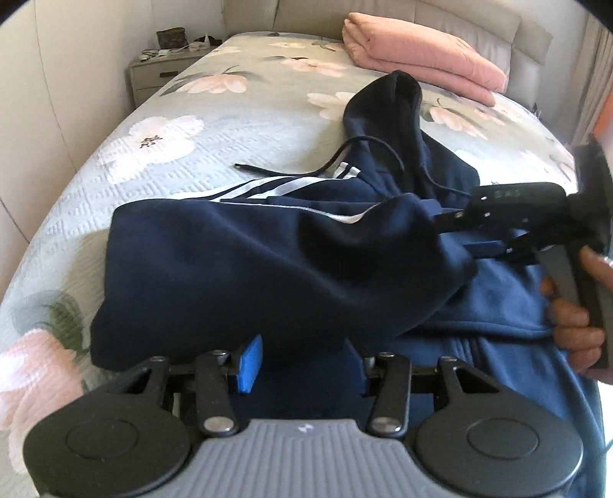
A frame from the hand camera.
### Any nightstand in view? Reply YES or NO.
YES

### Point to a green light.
I can't tell, because I don't see any green light.

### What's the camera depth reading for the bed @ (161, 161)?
It's about 34.4cm away.

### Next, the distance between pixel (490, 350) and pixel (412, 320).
My estimate is 11.6cm.

